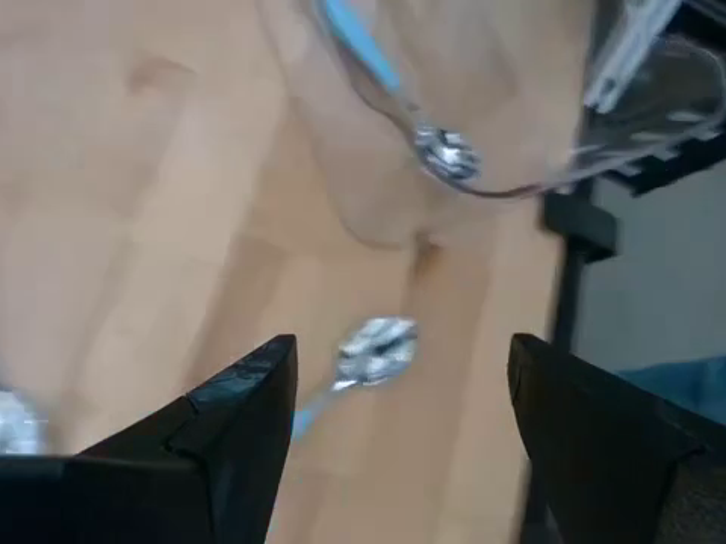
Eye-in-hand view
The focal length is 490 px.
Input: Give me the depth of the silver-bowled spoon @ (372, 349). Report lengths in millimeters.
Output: 242 millimeters.
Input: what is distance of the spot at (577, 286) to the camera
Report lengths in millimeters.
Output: 304 millimeters.
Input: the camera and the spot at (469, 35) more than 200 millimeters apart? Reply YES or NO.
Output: YES.
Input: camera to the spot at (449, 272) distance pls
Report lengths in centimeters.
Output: 27.8 centimeters.
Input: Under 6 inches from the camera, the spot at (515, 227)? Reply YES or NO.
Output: NO.
